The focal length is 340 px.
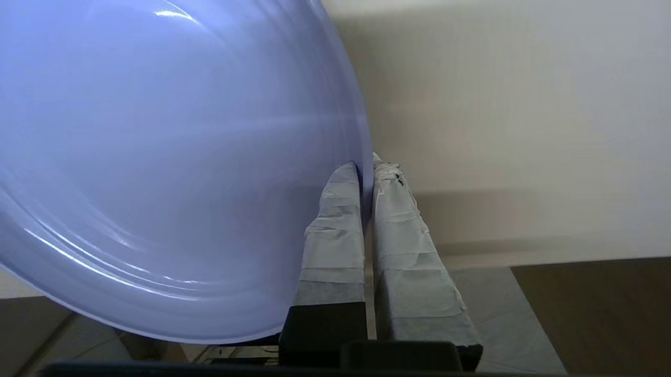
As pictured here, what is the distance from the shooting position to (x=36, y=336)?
956mm

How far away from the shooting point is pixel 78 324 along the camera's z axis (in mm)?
1030

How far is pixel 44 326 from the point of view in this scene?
3.226 ft

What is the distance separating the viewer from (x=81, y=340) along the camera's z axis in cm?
102.2

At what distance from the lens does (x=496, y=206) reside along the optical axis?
19.2 cm
